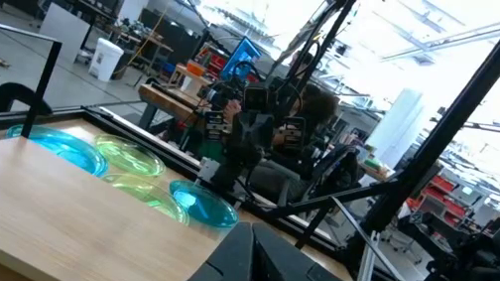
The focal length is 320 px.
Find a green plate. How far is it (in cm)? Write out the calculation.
Position in the image: (125, 154)
Opposite edges: (95, 139), (161, 172)
Span in pixels = sqrt((161 - 95)^2 + (172 - 139)^2) = 74 px
Real span ≈ 15.1 cm
Depth = focal length * real span / span in pixels = 320 * 15.1 / 74 = 65.3 cm
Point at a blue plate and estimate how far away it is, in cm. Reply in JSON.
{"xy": [59, 142], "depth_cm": 55.2}
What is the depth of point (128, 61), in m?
4.85
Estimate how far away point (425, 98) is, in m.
4.35
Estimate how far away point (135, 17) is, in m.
4.75
